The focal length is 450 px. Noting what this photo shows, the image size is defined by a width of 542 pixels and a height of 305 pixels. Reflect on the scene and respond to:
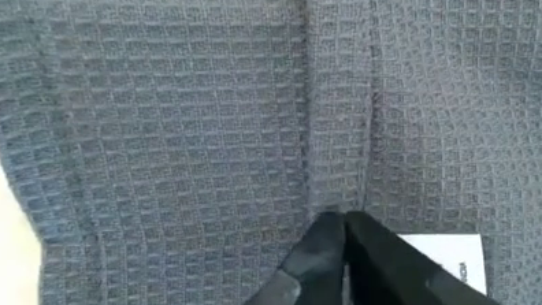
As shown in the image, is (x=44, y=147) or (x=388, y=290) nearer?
(x=388, y=290)

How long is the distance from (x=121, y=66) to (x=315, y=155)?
50 mm

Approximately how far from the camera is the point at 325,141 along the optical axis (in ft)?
0.35

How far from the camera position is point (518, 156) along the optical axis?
0.374 feet

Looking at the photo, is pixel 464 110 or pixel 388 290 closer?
pixel 388 290

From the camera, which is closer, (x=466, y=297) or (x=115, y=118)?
(x=466, y=297)

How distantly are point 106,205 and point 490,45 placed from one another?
4.12 inches

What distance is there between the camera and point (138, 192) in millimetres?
107

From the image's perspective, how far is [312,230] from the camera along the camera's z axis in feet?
0.31

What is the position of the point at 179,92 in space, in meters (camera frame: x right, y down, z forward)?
(-0.021, -0.014, 0.106)

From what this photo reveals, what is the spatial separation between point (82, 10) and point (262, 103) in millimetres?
45

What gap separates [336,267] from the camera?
75mm

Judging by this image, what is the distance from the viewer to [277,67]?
0.11m

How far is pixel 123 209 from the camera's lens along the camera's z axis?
107mm

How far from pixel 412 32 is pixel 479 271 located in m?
0.06

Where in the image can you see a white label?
(455, 261)

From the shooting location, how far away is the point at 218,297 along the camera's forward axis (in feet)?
0.36

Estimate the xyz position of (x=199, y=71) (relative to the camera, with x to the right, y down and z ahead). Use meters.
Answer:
(-0.017, -0.019, 0.106)
